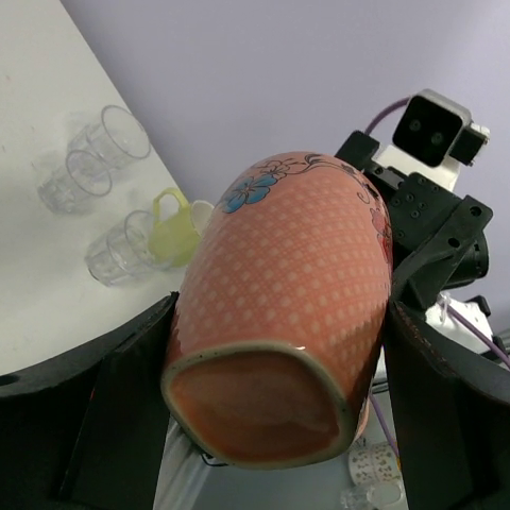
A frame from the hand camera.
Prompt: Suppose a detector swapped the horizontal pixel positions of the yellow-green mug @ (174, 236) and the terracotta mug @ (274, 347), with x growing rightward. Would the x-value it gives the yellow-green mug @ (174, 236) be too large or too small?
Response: too large

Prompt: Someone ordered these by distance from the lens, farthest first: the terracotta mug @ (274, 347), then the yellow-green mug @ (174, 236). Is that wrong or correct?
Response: wrong

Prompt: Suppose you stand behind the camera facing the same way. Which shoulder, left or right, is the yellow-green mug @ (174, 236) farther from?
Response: right

